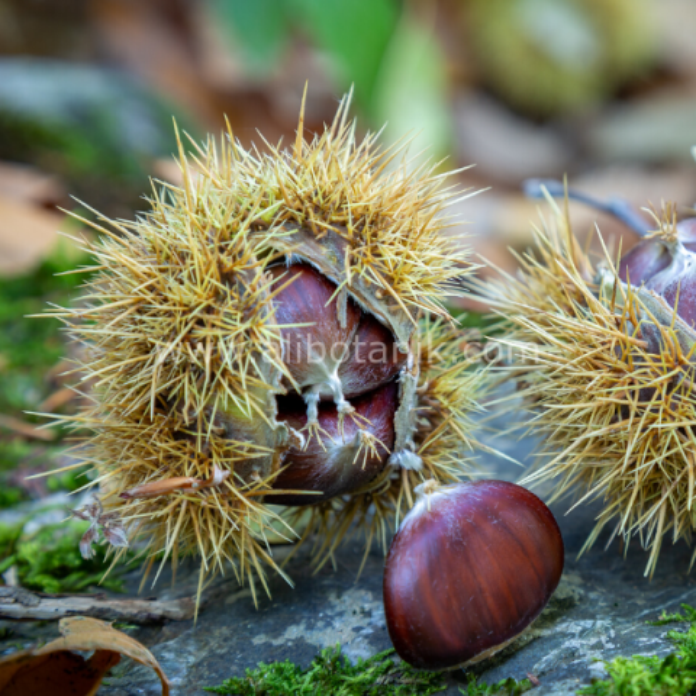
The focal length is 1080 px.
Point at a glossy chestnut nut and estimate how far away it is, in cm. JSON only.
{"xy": [469, 572], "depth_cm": 15.9}
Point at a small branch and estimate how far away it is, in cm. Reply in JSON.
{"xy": [589, 200], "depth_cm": 22.0}
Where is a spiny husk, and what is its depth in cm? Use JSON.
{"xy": [226, 328], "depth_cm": 16.1}
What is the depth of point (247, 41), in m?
0.290
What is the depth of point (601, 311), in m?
0.173
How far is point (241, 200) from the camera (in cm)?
17.1
